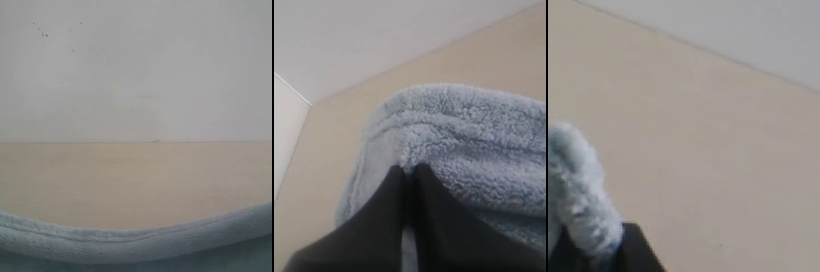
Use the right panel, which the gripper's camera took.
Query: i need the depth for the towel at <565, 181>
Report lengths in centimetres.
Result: 11.1 cm
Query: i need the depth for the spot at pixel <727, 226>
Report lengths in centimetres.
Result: 57.3 cm
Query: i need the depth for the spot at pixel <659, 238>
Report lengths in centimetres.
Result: 53.0 cm
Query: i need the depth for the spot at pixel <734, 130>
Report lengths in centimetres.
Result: 66.5 cm
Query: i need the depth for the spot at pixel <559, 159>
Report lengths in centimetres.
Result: 11.3 cm
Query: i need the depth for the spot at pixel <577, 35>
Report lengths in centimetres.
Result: 65.7 cm
